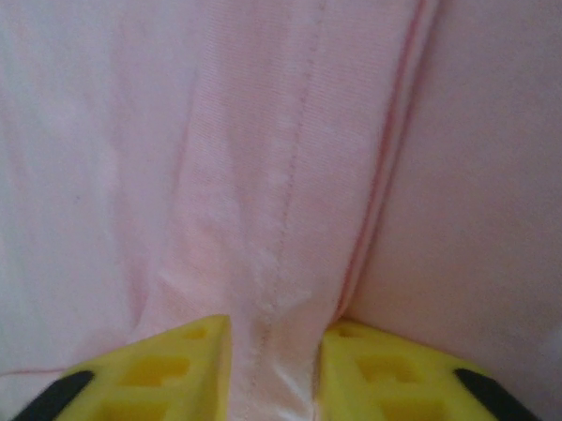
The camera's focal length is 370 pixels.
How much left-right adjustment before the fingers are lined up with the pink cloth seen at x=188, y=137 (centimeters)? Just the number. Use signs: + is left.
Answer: +2.3
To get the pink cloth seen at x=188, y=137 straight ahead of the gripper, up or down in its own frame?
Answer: up
